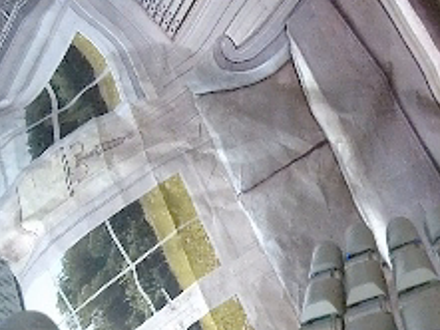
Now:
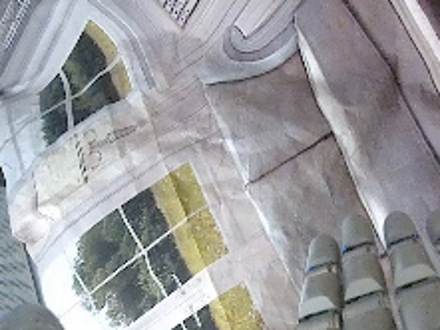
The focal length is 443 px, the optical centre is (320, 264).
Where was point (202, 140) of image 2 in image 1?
[192, 150]
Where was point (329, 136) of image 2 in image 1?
[324, 143]
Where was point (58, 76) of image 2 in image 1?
[45, 90]
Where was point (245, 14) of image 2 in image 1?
[236, 23]
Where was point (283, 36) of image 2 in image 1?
[275, 45]
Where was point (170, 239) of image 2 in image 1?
[159, 252]
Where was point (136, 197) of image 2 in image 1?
[124, 210]
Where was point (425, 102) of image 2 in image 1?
[421, 108]
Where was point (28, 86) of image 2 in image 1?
[14, 100]
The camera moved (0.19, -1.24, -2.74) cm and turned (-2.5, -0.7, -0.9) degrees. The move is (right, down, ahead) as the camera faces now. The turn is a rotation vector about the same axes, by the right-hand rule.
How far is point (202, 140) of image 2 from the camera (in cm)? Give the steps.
Match in image 1: (192, 150)
Lens distortion: small, but non-square pixels can throw off triangulation
Depth by eye ≈ 68.2 cm
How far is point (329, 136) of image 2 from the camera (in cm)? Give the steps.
Match in image 1: (324, 143)
Lens distortion: small, but non-square pixels can throw off triangulation
Depth by eye ≈ 64.8 cm
